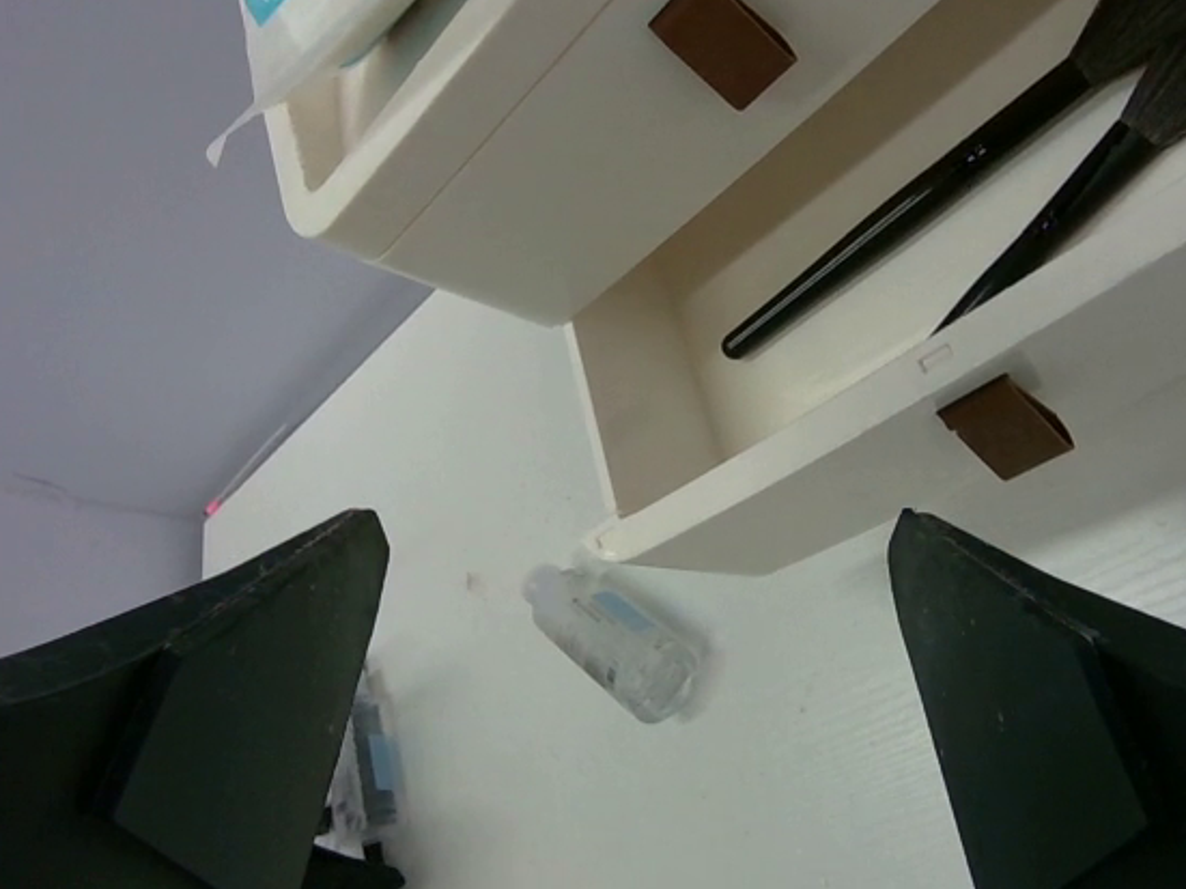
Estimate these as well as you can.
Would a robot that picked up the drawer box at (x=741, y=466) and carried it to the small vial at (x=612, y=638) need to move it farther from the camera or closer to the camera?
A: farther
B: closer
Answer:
A: farther
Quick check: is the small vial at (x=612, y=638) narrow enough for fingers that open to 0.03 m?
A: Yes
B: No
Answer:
B: No
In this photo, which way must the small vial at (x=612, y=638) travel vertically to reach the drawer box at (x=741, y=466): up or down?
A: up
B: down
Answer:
A: up
